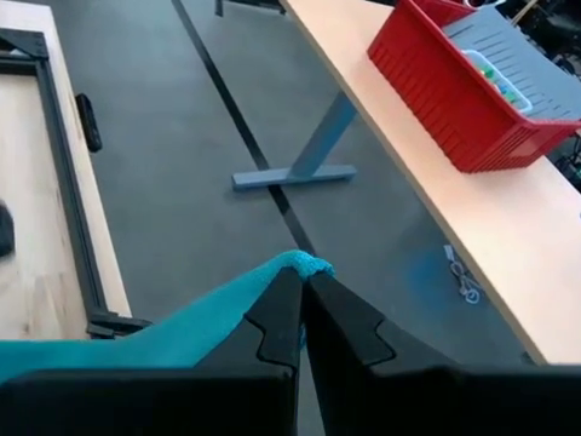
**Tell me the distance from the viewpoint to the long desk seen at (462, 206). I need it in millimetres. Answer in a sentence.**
Measured from the camera, the long desk seen at (462, 206) is 1029 millimetres away.

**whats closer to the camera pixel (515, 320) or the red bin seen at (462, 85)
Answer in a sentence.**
Between pixel (515, 320) and the red bin seen at (462, 85), the one closer to the camera is pixel (515, 320).

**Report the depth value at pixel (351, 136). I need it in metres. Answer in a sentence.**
Seen from the camera, pixel (351, 136) lies at a depth of 2.55 metres.

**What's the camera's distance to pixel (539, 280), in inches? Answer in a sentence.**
The distance from the camera to pixel (539, 280) is 39 inches.

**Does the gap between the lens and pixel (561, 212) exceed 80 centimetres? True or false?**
True.

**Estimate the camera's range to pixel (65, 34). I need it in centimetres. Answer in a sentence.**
Along the camera's viewing axis, pixel (65, 34) is 204 centimetres out.

